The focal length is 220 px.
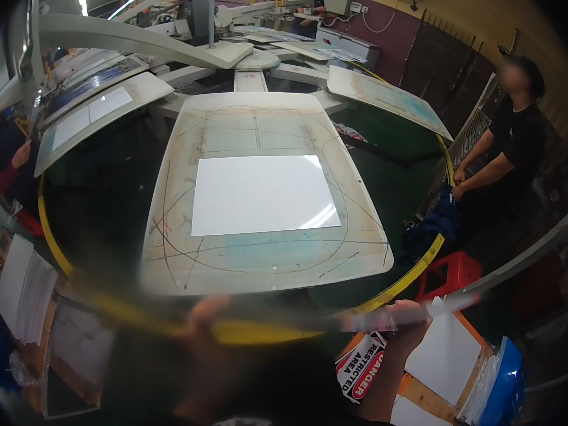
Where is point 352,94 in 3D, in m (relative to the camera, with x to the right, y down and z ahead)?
(0.380, -0.648, 1.024)

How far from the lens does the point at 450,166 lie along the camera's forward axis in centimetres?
110.5

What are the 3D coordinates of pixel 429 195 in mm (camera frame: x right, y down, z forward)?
(1314, -165, 1648)

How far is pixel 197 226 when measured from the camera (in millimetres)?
470

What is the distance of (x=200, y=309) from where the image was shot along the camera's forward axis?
0.875 feet

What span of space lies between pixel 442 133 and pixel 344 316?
121.6 centimetres

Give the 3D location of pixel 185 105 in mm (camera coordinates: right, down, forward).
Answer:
(-409, -456, 769)

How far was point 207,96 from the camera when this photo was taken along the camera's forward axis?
80.9 cm

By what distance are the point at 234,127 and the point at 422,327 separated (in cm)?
75.9

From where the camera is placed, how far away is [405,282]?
613mm

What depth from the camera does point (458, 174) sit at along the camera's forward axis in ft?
3.23

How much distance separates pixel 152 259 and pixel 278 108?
2.322ft

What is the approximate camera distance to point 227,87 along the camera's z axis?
133.4cm

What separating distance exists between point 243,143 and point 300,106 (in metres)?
0.35

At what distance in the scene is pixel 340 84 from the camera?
3.549 ft

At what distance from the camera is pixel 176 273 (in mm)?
400

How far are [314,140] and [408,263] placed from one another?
82.2 centimetres
